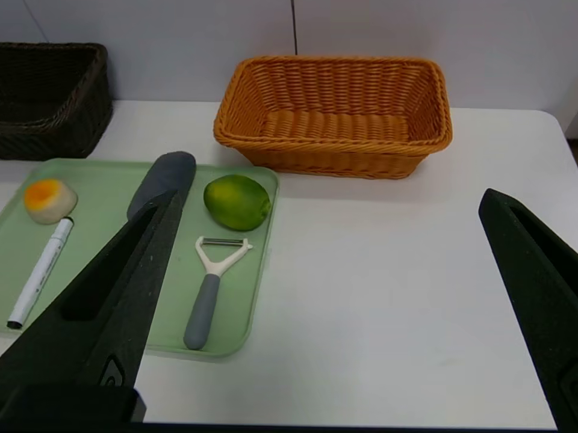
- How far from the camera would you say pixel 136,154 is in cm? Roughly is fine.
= 61
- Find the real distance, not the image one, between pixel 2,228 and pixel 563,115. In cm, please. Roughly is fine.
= 85
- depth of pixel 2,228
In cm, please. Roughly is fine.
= 52
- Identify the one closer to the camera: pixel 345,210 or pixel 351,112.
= pixel 345,210
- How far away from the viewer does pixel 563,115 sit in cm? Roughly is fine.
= 62
